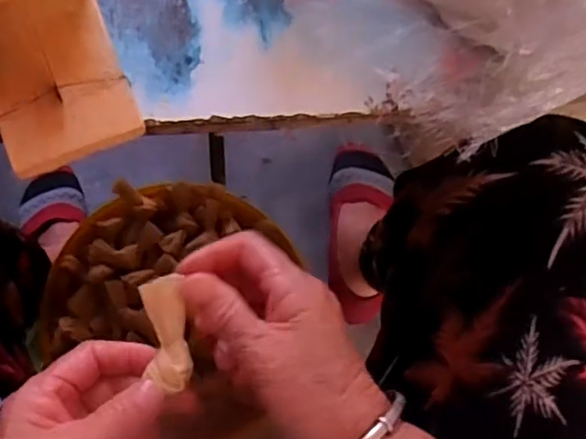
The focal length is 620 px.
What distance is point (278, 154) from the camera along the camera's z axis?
2.812 ft

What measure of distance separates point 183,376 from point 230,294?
0.05m

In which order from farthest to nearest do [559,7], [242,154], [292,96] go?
[242,154], [292,96], [559,7]

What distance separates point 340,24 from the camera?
14.56 inches

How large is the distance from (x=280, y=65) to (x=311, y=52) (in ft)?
0.06

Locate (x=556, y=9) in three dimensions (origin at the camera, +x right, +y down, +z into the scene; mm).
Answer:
(117, -94, 315)

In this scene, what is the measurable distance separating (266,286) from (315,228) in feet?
1.77

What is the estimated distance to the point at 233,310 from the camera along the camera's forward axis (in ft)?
0.99

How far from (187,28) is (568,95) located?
0.20 meters

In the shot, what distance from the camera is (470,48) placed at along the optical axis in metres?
0.38

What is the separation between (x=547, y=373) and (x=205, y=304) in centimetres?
19.8

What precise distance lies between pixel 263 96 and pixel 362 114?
0.06 meters

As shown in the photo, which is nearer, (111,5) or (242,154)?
(111,5)

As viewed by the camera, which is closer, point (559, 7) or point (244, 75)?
point (559, 7)

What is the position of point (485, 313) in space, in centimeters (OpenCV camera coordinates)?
(10.9, 5.6, 37.4)

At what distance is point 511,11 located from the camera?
322mm

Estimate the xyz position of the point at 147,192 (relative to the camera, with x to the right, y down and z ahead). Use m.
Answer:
(-0.141, -0.024, 0.579)

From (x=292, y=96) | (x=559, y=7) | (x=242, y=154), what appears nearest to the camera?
(x=559, y=7)

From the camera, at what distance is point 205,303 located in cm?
30.1

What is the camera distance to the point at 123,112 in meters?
0.33

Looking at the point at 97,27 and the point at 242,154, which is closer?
the point at 97,27

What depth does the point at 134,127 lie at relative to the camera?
332 mm

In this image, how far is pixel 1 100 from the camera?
0.32 metres
